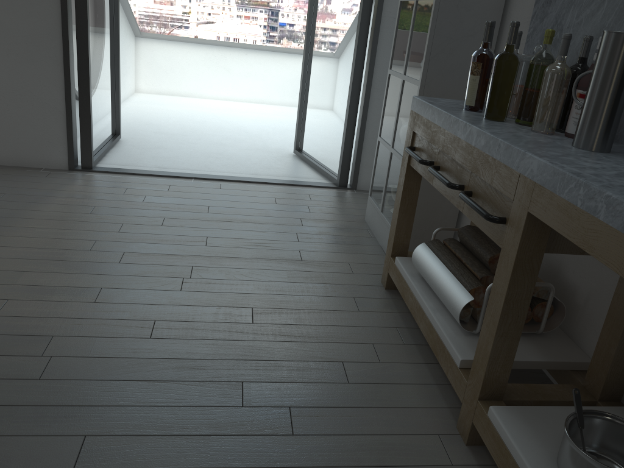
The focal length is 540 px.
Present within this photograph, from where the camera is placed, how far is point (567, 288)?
209cm

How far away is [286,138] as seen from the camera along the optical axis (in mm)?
5875

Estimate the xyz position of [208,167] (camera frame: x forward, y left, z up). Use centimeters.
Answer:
(446, 85, 41)

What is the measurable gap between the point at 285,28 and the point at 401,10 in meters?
4.46

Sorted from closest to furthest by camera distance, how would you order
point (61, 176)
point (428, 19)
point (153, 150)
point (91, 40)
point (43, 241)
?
point (43, 241)
point (61, 176)
point (153, 150)
point (428, 19)
point (91, 40)

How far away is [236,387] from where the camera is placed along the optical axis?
75.1 inches

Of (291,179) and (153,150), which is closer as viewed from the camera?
(291,179)

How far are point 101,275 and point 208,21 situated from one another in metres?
18.8

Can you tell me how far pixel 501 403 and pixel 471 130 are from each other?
0.90 metres

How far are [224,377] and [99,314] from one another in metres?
0.66

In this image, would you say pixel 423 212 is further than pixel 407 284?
Yes

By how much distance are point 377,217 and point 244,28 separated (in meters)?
17.8

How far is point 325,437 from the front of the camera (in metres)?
1.72

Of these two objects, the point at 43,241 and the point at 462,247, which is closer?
the point at 462,247

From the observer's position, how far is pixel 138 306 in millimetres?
2332

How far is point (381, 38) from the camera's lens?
394cm

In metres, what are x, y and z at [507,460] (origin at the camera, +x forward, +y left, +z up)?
(1.50, -0.54, -0.68)

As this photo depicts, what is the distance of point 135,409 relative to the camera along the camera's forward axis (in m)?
1.75

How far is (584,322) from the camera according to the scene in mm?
1979

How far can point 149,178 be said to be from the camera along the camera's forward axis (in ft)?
13.2

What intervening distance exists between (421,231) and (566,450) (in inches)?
69.8

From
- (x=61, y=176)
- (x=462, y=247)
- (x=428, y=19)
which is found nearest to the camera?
(x=462, y=247)

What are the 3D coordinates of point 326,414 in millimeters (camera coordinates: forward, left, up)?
(1825, -48, -665)
